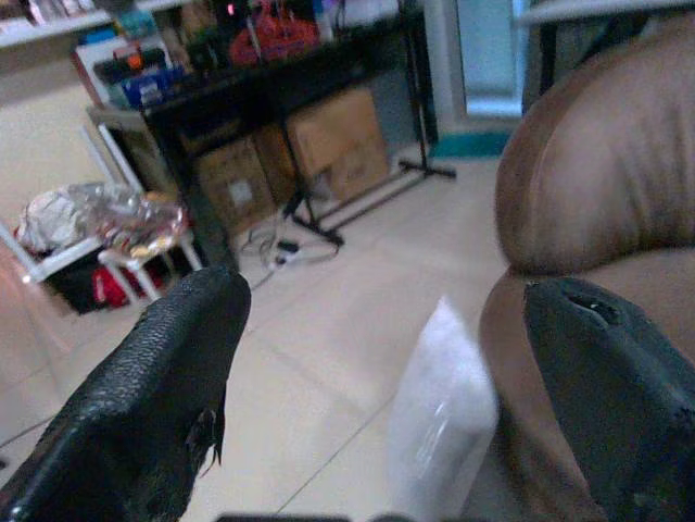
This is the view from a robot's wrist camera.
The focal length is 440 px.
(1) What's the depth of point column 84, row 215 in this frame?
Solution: around 1557 mm
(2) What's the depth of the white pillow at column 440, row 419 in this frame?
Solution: around 665 mm
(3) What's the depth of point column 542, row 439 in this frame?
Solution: around 565 mm
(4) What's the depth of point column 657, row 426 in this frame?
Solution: around 63 mm
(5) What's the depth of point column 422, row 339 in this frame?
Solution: around 770 mm
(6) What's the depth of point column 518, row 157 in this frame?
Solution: around 738 mm
